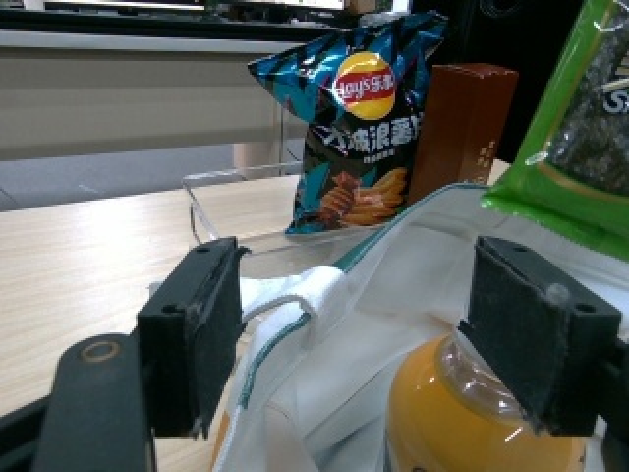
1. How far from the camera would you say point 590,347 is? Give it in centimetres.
6.7
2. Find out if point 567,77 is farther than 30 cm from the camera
no
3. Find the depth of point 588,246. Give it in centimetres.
21.0
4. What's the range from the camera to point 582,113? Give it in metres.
0.196
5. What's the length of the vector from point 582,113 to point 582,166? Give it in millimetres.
25
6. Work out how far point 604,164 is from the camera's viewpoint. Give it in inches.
7.7
